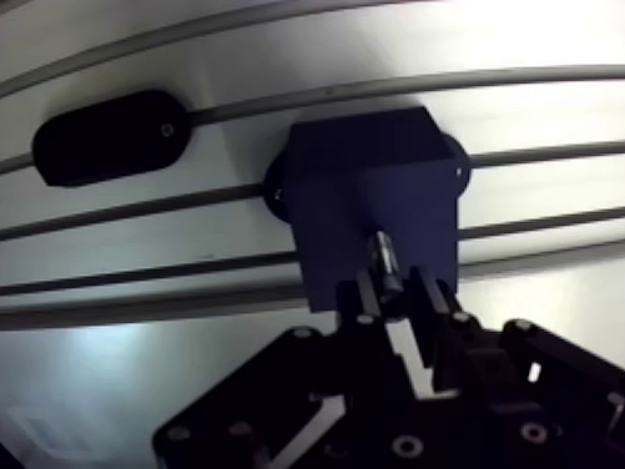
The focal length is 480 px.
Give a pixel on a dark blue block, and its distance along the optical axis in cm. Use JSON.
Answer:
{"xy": [373, 206], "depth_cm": 20.4}

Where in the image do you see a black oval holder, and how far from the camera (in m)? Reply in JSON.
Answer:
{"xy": [111, 135], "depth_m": 0.242}

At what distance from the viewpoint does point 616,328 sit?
1.075ft

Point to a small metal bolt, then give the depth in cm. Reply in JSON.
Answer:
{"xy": [382, 253], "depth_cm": 19.2}

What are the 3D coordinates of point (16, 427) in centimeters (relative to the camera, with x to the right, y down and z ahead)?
(-32.4, 21.1, 42.1)

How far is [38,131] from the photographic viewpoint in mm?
243

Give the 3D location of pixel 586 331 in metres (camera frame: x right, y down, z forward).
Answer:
(0.218, 0.076, 0.329)

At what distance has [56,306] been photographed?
33.5 cm

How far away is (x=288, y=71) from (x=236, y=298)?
157mm

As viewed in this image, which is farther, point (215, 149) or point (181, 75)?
point (215, 149)

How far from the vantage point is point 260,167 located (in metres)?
0.27

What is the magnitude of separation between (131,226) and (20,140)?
0.09 meters

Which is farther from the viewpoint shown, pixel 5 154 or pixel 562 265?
pixel 562 265

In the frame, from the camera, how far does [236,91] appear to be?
0.807 feet

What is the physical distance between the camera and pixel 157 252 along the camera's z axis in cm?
30.4

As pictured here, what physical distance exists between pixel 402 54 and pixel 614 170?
0.528 ft

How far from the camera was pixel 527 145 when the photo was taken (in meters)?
0.26

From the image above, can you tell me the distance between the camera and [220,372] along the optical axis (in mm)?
353

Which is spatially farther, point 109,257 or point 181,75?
point 109,257

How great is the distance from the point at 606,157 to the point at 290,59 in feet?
0.67
